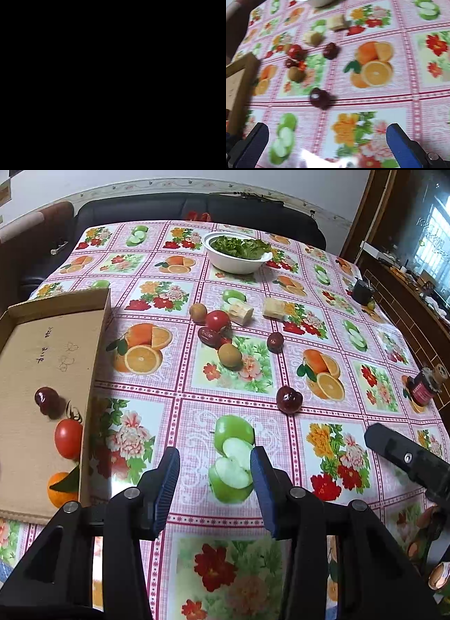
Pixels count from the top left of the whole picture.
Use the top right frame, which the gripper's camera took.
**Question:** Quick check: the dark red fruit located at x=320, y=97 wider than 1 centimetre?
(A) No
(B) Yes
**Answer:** B

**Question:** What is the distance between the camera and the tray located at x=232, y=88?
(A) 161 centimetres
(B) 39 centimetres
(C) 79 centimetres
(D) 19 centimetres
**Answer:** B

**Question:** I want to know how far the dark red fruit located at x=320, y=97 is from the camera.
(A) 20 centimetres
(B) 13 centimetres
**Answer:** A

